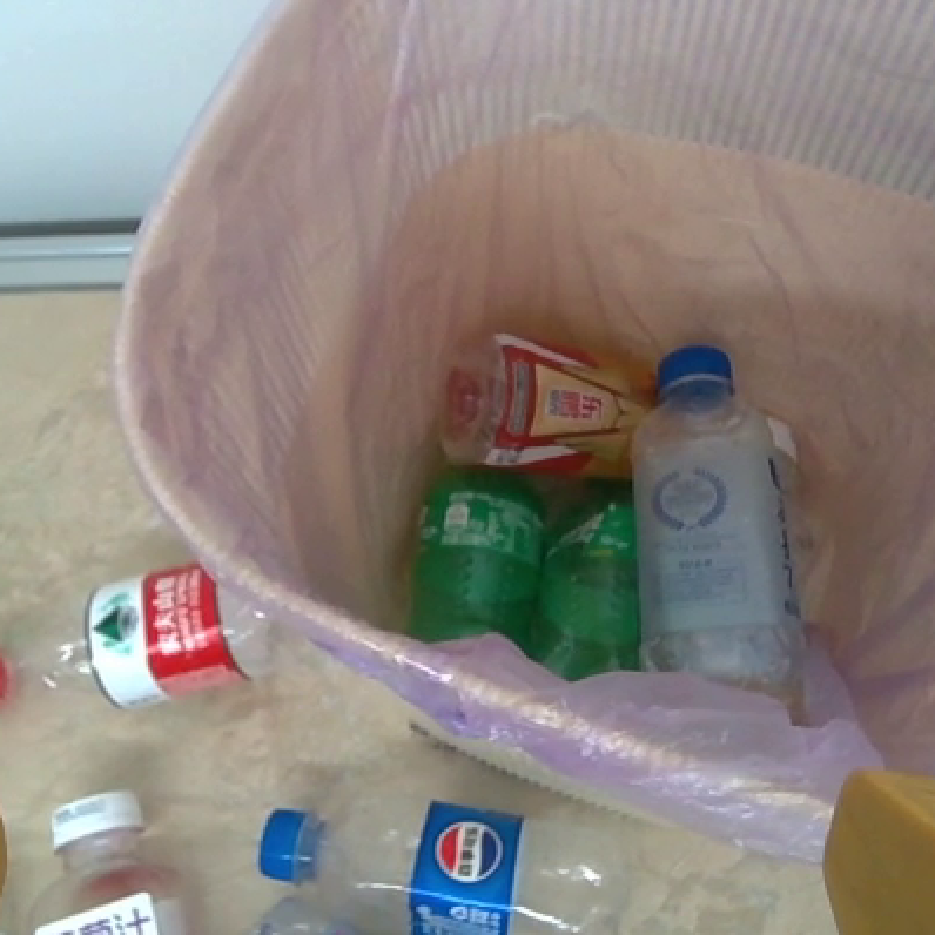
1. Compared with the blue cap at 294,830, is the bin at 846,153 further right or left in the photo?
Right
2. To place the bin at 846,153 at the blue-capped bottle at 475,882, which direction across the image would it travel, left or right?
Left
3. With respect to the picture, does the bin at 846,153 head down or up to reach the blue-capped bottle?
Down
4. To reach the blue cap at 294,830, does the gripper need to move down or up in the image?
Down
